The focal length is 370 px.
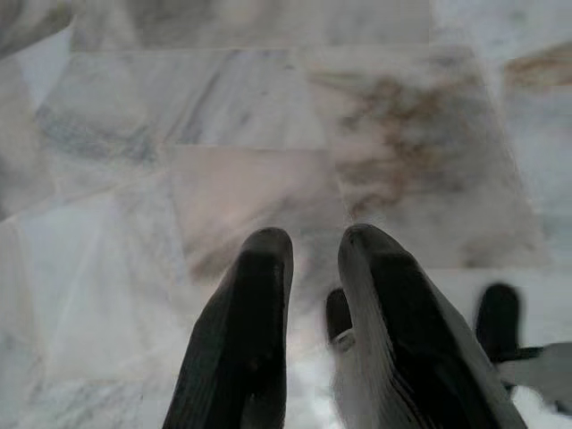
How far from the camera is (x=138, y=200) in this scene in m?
0.716

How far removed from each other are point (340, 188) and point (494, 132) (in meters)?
0.312

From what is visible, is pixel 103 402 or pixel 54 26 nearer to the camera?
pixel 103 402

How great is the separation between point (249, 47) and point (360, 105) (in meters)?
0.281

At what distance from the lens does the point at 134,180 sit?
2.381 feet

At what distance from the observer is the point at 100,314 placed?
27.34 inches

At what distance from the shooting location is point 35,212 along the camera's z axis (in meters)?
0.748

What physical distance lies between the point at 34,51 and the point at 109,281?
57.5cm

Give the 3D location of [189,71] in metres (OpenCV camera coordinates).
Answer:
(-0.216, -0.311, 0.785)

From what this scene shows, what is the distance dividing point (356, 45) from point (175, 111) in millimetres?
407

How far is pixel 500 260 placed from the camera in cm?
64.9

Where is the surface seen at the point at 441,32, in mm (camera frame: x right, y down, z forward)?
(319, -380, 748)

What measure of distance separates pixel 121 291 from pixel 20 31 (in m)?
0.664

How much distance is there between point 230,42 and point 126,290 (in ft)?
1.858

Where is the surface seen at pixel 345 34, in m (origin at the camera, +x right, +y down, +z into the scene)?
(0.123, -0.391, 0.781)

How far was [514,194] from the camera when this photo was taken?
0.664 m

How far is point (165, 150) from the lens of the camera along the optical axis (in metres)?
0.733

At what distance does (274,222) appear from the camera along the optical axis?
688 millimetres

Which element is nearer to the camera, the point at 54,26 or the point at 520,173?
the point at 520,173

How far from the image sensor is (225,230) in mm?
694

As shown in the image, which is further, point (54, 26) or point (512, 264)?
point (54, 26)
